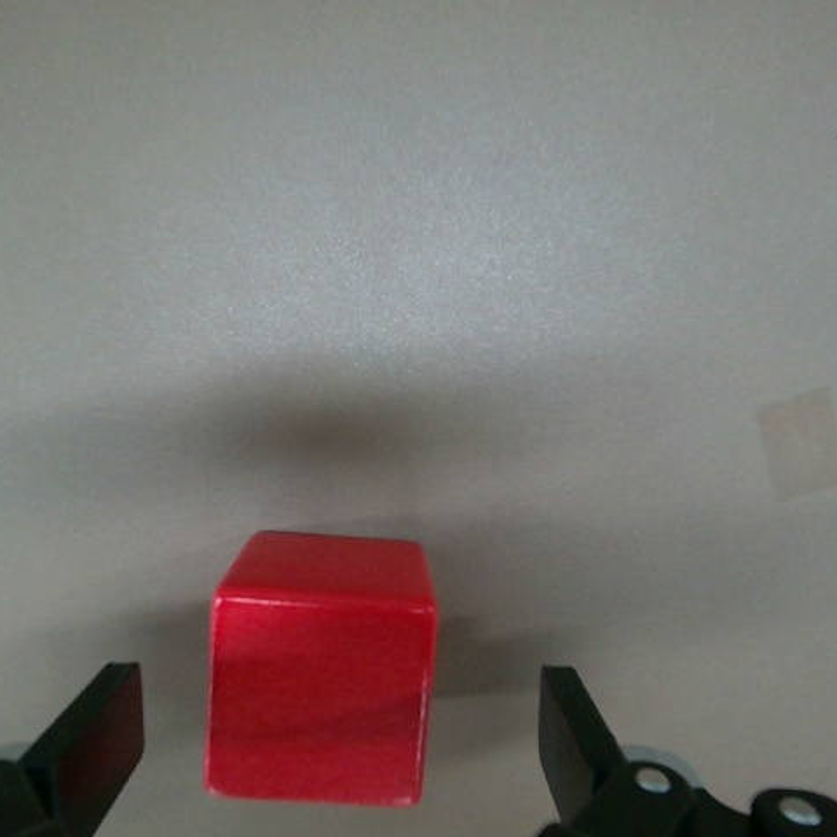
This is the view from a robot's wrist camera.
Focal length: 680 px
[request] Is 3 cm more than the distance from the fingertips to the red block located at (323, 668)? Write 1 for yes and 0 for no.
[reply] 1
